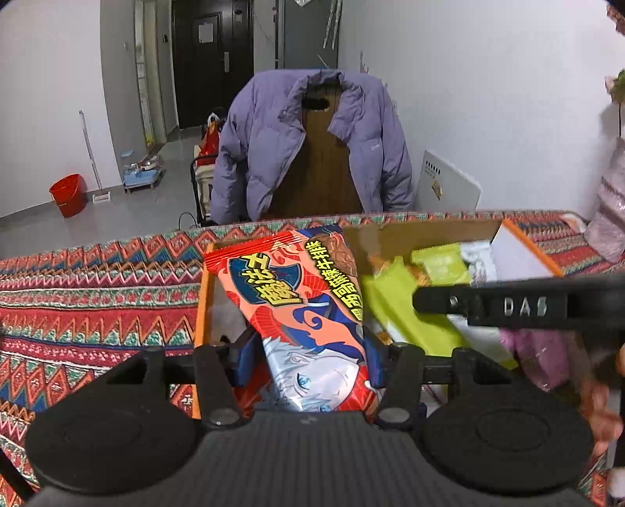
The z-distance from the camera to the patterned tablecloth near column 78, row 292 is 27 centimetres.
The estimated depth of the spot at pixel column 475, row 137 from the camera is 89 centimetres.
Between the spot at pixel column 225, row 91 and the cardboard box near column 202, row 312, the one that comes first in depth is the cardboard box near column 202, row 312.
From the camera's viewpoint, the farther of the purple jacket near column 277, row 143 and the red snack packet near column 297, row 296 is the purple jacket.
The camera sees the spot at pixel column 315, row 140 at a depth of 90 centimetres.
Judging by eye, the spot at pixel column 147, row 127 is 272 centimetres from the camera.
The spot at pixel column 111, row 82 is at a depth of 165 centimetres.
